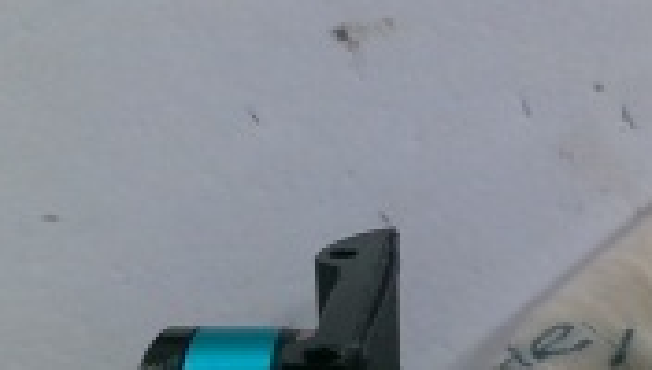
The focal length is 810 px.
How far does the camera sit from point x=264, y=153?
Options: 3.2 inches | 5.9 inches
5.9 inches
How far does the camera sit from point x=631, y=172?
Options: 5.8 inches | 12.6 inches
5.8 inches
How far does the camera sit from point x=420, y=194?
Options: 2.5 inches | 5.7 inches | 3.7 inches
5.7 inches
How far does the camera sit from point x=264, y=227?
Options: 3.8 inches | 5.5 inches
5.5 inches
